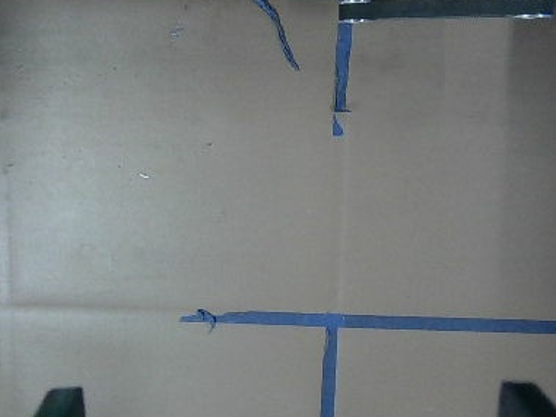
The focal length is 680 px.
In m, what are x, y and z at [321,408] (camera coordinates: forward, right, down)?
(0.530, 0.033, 0.151)

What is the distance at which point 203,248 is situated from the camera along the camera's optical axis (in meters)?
0.50

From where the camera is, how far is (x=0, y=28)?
0.47 metres

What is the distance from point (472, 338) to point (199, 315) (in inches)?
7.96

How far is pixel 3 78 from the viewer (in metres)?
0.47

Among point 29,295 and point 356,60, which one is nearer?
point 356,60

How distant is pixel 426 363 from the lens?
1.712ft

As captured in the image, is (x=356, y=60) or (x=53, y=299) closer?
(x=356, y=60)

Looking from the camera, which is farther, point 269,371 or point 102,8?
point 269,371

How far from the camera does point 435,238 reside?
0.50m

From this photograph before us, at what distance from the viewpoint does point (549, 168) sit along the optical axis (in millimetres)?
491

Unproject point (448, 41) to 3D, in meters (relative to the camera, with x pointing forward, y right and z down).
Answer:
(0.471, 0.118, -0.116)

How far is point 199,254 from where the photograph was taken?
0.50 meters

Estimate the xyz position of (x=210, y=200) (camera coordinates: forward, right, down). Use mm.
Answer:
(495, -49, -6)

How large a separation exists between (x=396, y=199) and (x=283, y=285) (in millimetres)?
104

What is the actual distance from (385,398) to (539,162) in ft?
0.68

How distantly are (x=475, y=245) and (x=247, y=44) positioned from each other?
0.22 meters

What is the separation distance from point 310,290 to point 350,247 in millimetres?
45

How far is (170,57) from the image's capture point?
473 mm

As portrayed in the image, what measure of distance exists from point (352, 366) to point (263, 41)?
0.819ft

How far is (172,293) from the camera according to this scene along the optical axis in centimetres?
51.0
